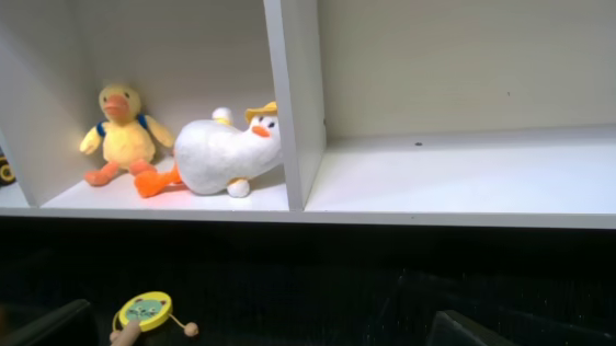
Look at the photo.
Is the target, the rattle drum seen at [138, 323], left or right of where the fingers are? Pretty sure it's left.
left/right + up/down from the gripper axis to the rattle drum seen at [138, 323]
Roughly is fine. Shift 12 centimeters to the left and 18 centimeters down.
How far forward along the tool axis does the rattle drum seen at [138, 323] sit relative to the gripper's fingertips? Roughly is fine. It's 16 centimeters.
